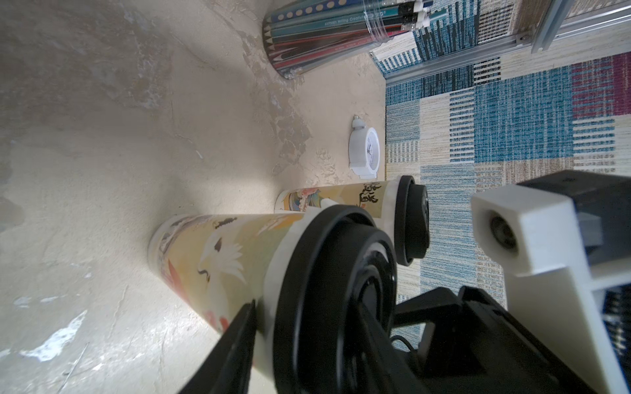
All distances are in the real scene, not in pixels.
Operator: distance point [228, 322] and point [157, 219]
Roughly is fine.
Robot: Approx. 129 mm.
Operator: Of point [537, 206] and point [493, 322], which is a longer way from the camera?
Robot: Point [493, 322].
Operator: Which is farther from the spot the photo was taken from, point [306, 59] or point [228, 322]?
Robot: Point [306, 59].
